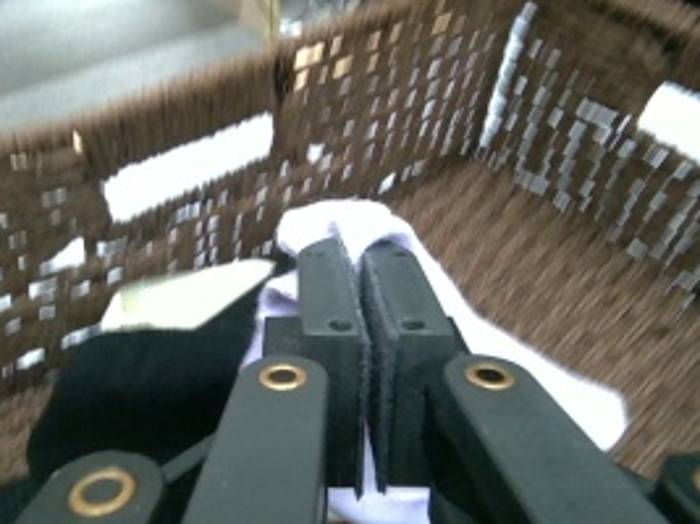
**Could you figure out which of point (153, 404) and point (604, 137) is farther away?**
point (604, 137)

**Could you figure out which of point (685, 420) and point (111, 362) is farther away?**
point (685, 420)

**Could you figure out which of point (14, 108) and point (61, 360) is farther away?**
point (14, 108)

